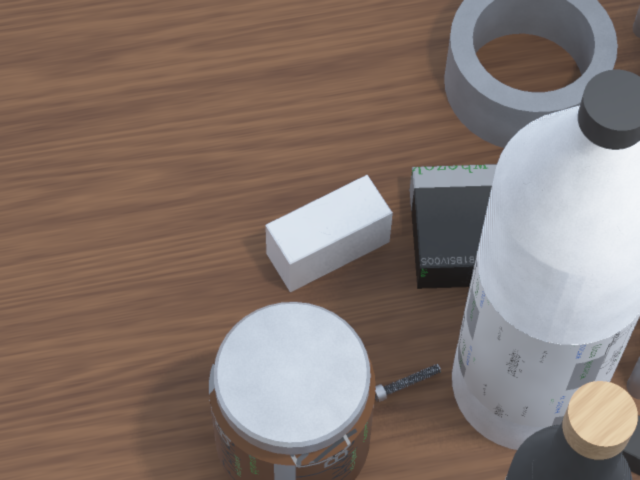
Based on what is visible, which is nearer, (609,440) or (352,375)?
(609,440)

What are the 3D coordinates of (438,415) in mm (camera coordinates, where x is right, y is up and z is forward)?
(69, -102, 942)

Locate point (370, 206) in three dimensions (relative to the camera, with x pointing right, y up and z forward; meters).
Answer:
(0.030, 0.020, 0.959)

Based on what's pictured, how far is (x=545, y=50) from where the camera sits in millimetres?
1058

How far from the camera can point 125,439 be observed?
93.3 cm

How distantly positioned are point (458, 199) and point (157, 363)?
20.5 cm

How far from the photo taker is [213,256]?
38.86 inches

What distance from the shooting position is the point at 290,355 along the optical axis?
84.9cm

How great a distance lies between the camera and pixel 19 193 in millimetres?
1005

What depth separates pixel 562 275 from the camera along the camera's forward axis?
73.0 centimetres

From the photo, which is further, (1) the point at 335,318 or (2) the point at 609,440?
(1) the point at 335,318

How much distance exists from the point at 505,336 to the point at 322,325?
4.00 inches

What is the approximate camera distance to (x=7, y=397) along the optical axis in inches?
37.16

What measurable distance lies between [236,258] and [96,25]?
0.196 metres

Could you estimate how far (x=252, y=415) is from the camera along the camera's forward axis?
833 millimetres

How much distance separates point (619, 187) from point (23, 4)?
1.679 feet
